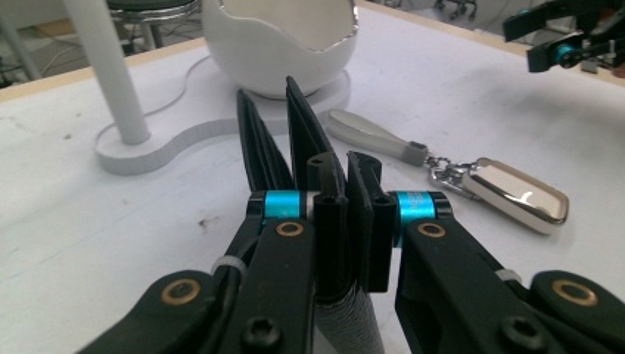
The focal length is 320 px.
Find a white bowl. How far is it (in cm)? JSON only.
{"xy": [276, 39], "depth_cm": 23.0}
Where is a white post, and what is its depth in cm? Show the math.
Position in the image: (92, 21)
Endpoints: (95, 74), (124, 62)
Size in the image = sqrt((124 - 95)^2 + (74 - 62)^2) = 31 px
True size: about 1.9 cm
Distance = focal length * true size / size in the image = 320 * 1.9 / 31 = 19.6 cm
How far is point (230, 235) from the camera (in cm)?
19.7
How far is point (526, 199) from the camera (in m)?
0.21
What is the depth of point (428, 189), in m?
0.24
